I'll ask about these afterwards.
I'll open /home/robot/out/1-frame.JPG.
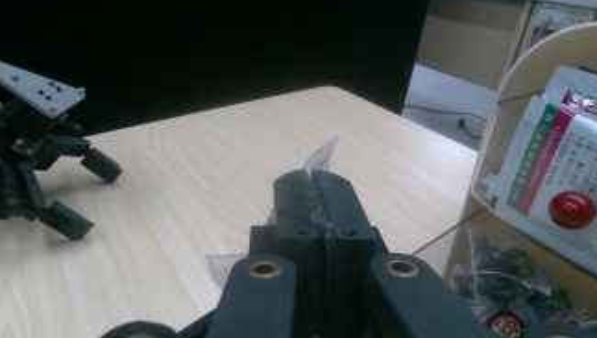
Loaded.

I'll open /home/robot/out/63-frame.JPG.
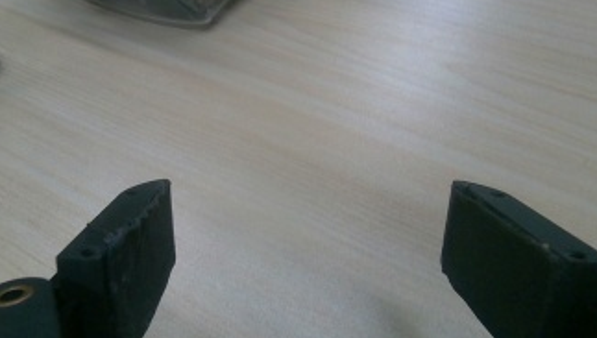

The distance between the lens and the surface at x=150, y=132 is 163 millimeters.
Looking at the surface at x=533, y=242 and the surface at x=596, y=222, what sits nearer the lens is the surface at x=533, y=242.
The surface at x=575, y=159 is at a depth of 166 millimeters.
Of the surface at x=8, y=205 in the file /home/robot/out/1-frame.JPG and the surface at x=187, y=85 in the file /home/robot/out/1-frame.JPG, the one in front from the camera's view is the surface at x=8, y=205 in the file /home/robot/out/1-frame.JPG.
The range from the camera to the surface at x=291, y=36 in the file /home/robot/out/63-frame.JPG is 210 millimeters.
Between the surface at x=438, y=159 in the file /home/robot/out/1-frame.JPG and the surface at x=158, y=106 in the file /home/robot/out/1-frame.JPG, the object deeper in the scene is the surface at x=158, y=106 in the file /home/robot/out/1-frame.JPG.
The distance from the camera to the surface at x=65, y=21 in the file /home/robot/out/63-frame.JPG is 212 millimeters.
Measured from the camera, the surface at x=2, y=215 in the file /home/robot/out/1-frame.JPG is 296 millimeters away.
